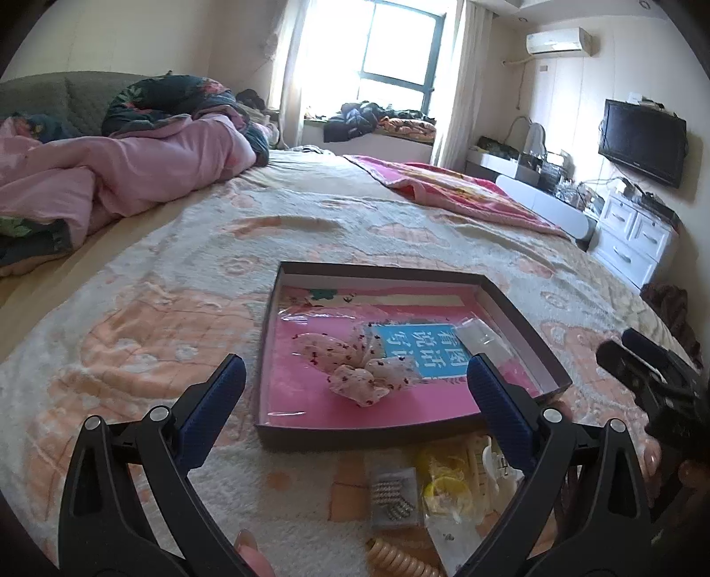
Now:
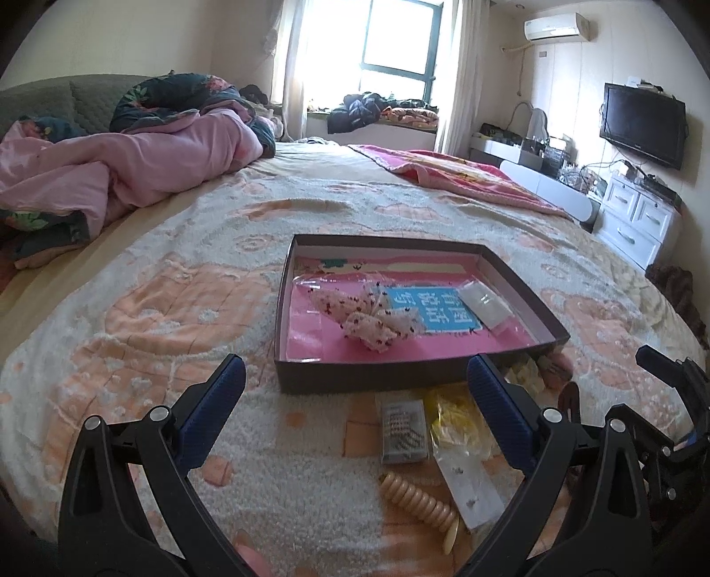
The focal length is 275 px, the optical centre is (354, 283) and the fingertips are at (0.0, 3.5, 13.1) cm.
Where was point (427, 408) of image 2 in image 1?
[419, 473]
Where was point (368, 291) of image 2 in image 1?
[360, 332]
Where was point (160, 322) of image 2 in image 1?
[136, 356]
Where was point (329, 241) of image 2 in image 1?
[318, 270]
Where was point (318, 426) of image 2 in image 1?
[302, 489]
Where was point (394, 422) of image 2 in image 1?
[384, 490]
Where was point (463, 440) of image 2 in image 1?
[456, 507]
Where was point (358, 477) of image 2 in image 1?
[345, 542]
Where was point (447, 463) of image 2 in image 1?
[438, 530]
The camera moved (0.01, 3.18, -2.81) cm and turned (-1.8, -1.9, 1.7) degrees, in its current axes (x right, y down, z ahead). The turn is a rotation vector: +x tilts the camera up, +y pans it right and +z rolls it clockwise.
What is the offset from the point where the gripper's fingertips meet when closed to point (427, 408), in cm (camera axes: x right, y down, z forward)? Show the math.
In image 1: (419, 473)
Lens distortion: too large to triangulate
Estimated depth ≈ 18.9 cm
Right of the camera ≈ 5.6 cm
Down from the camera ≈ 9.6 cm
Offset = (right, down, depth) - fingertips = (5.6, 9.6, 18.9) - (0.0, 3.5, 13.1) = (5.6, 6.1, 5.8) cm
Would closing now pinch that exact spot? no
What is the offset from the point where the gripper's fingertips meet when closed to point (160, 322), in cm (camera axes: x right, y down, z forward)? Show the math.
In image 1: (136, 356)
Lens distortion: too large to triangulate
Estimated depth ≈ 24.5 cm
Right of the camera ≈ -21.4 cm
Down from the camera ≈ 4.4 cm
Offset = (right, down, depth) - fingertips = (-21.4, 4.4, 24.5) - (0.0, 3.5, 13.1) = (-21.4, 0.9, 11.4) cm
Would closing now pinch that exact spot? no
